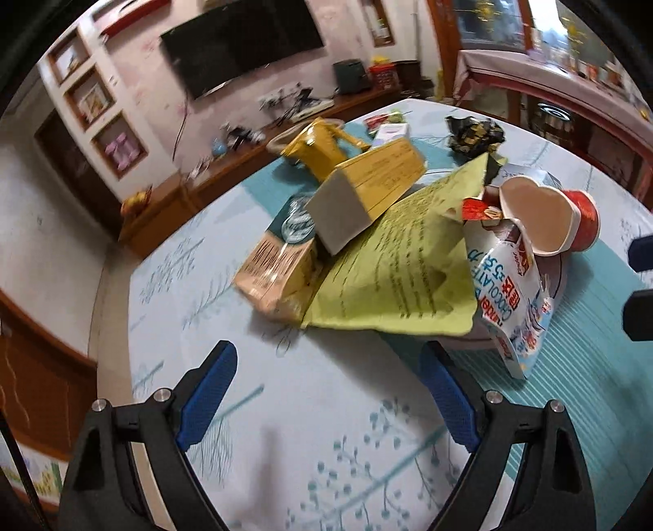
(1) Which is closer to where the photo was taken from, the spot at (x=263, y=82) or the spot at (x=414, y=159)?
Solution: The spot at (x=414, y=159).
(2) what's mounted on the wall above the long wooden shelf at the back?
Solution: a black flat screen tv
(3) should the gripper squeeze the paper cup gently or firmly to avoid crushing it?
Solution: gently
(4) Estimate the camera's range to the green paper bag located at (x=404, y=266).
Solution: 4.4 in.
(5) What's farther from the viewpoint: the long yellow box located at (x=384, y=179) or the white chocolate wrapper located at (x=510, y=294)?
Solution: The long yellow box.
(6) Does the tan carton located at (x=277, y=262) sit beyond the 20 in mark from the camera?
Solution: No.
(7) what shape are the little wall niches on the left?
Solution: square, turned like diamonds
